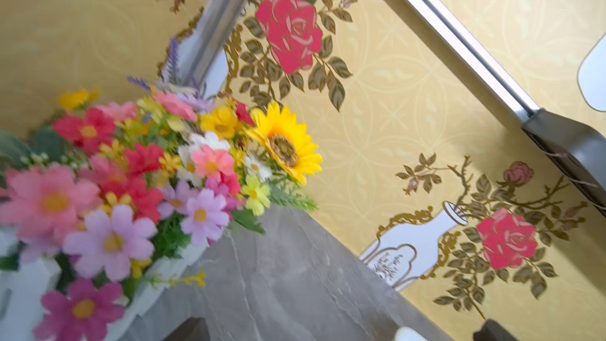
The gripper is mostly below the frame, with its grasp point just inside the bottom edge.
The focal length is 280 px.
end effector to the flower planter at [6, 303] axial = 6.7 centimetres
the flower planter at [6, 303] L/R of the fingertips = left
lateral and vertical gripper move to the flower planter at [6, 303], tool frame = 21.7 centimetres to the left, then 6.5 centimetres down
